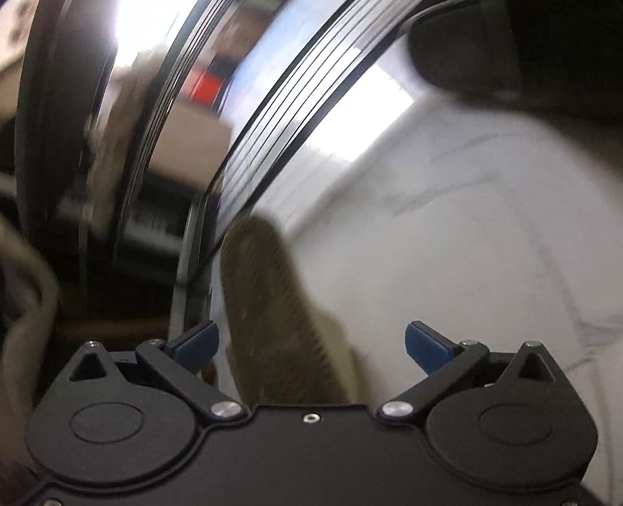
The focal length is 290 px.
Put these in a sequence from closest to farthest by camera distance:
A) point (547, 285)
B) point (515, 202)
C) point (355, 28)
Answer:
point (547, 285), point (515, 202), point (355, 28)

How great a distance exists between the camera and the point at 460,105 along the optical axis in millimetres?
227

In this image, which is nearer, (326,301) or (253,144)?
(326,301)

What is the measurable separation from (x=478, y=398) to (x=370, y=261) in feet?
0.733

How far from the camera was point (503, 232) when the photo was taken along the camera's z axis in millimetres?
173

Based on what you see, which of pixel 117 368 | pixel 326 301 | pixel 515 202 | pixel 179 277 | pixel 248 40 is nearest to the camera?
pixel 117 368

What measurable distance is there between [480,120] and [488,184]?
0.066 metres

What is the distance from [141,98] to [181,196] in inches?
21.02

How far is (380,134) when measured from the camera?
31.3 centimetres

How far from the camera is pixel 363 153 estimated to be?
1.086 feet

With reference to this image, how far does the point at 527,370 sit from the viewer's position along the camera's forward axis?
6.8 centimetres

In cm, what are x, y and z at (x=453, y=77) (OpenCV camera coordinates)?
(13.2, -16.4, 21.1)

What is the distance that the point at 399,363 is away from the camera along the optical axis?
0.213 m

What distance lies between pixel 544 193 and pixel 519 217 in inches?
1.06

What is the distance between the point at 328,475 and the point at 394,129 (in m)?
0.325

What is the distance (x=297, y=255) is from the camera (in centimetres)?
38.3

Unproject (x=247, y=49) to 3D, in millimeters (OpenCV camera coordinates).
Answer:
(-591, -1878, 2160)

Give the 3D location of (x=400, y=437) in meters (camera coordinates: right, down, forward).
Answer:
(0.018, 0.036, 0.047)

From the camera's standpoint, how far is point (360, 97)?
0.372 m

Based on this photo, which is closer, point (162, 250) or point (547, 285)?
point (547, 285)

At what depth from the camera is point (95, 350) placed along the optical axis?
70 millimetres

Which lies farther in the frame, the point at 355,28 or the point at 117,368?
the point at 355,28

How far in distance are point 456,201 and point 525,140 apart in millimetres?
81
